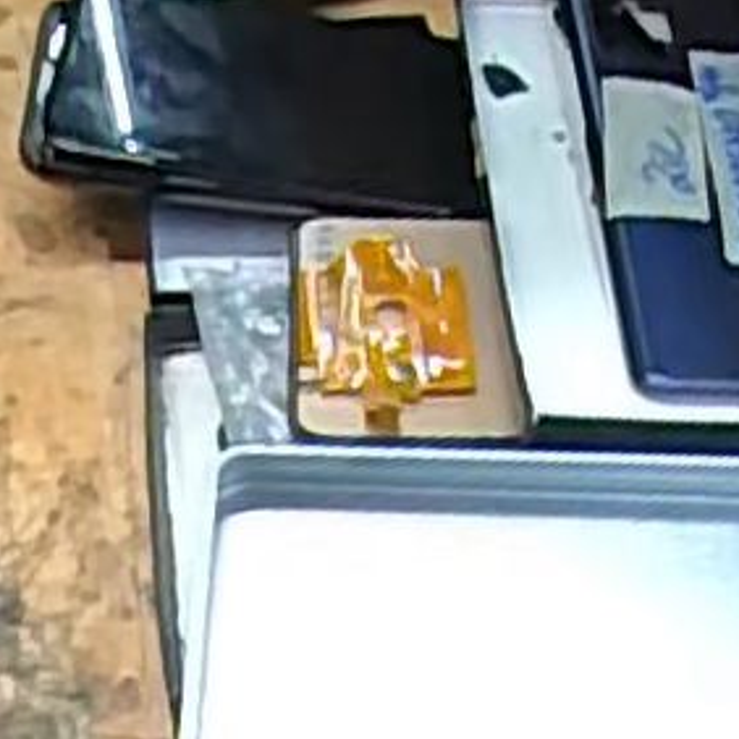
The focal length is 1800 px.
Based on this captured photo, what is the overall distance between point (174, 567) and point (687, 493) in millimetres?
107

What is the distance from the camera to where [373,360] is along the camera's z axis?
14.93 inches

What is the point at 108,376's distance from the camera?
0.41 m

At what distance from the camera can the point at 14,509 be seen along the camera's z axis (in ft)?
1.27

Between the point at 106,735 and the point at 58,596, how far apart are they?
34 mm

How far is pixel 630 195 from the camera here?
0.40m

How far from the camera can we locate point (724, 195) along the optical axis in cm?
39.9

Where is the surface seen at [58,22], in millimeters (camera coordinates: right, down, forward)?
(-80, -90, 464)

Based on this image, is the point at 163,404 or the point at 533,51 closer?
the point at 163,404

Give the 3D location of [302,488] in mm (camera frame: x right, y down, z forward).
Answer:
(-13, 23, 353)

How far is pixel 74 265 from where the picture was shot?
0.44m

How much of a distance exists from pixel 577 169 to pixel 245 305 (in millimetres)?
87

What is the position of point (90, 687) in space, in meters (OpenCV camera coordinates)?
(-0.055, 0.063, 0.360)

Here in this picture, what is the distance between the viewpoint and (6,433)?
1.313 ft

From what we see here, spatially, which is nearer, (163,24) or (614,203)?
(614,203)

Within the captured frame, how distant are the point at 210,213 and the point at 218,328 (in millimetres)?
51

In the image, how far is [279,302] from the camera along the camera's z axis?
396 mm

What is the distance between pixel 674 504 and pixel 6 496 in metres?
0.14

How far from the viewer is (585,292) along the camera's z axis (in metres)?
0.39

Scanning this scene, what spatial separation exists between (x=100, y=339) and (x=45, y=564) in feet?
0.21
